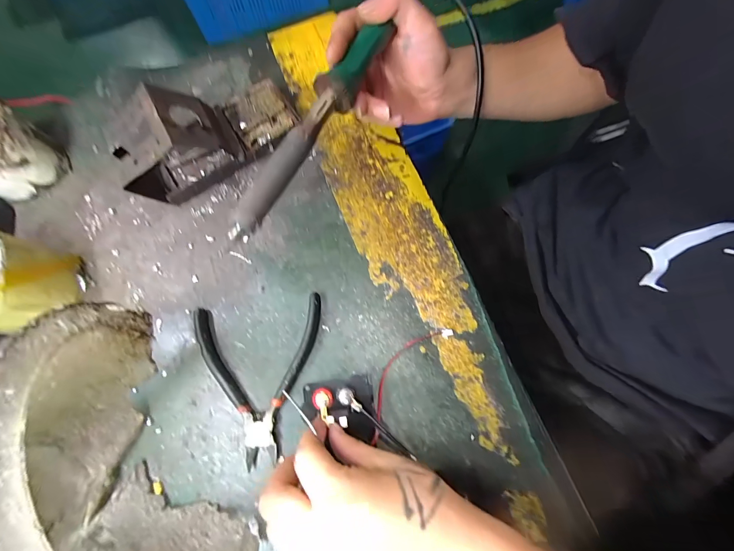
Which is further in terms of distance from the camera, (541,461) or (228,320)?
(228,320)

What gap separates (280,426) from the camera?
284 millimetres

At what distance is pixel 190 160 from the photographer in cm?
35.5

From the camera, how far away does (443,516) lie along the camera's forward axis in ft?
0.577

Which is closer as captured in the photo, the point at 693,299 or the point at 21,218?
the point at 693,299

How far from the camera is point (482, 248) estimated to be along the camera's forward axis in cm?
41.7

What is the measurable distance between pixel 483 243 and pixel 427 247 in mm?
128

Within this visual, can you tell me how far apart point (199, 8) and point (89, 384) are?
1.523 m

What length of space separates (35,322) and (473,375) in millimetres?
301

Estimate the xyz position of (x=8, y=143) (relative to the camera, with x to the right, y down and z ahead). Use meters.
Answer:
(-0.339, -0.125, 0.313)

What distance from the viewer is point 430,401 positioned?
0.936 feet

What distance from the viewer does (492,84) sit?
324 millimetres

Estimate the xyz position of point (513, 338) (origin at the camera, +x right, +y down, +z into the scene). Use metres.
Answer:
(0.167, 0.071, 0.378)

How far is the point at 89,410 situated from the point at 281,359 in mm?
149

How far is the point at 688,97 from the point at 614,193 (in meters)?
0.131

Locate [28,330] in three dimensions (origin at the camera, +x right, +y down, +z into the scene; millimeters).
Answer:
(-178, 29, 174)

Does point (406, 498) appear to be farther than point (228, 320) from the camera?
No

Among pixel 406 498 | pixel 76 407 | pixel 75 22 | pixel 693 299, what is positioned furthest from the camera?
pixel 75 22

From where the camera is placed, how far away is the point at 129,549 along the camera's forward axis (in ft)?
0.788

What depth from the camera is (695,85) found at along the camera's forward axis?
8.82 inches

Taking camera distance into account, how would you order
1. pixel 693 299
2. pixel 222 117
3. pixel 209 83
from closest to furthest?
pixel 693 299 → pixel 222 117 → pixel 209 83

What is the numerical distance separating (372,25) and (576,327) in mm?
340

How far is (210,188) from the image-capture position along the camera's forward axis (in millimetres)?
350
